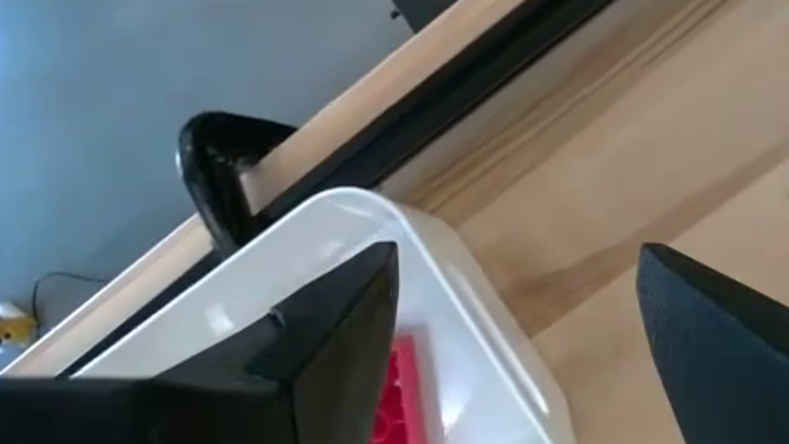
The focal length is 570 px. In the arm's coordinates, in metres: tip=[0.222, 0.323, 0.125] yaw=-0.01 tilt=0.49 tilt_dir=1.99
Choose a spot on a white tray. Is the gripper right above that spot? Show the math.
White tray: at (500, 429)
Where the gripper would land: (571, 248)
Error right in the picture ≈ -0.032 m
Error up in the picture ≈ -0.077 m
Picture right, in the arm's axes = (cos(yaw), sin(yaw)) = (cos(-0.01), sin(-0.01)) = (1.000, -0.010)
Picture up, in the arm's axes = (-sin(yaw), cos(yaw)) = (0.010, 1.000)
Move = error right × picture right + error up × picture up = -0.032 × (1.000, -0.010) + (-0.077) × (0.010, 1.000) = (-0.033, -0.077) m
Target = tip + move = (0.222, 0.323) + (-0.033, -0.077) = (0.189, 0.246) m
Distance to move = √((-0.033)² + (-0.077)²) = 0.084 m
Lined up (within 0.02 m)? 0.084 ≥ 0.02, so no
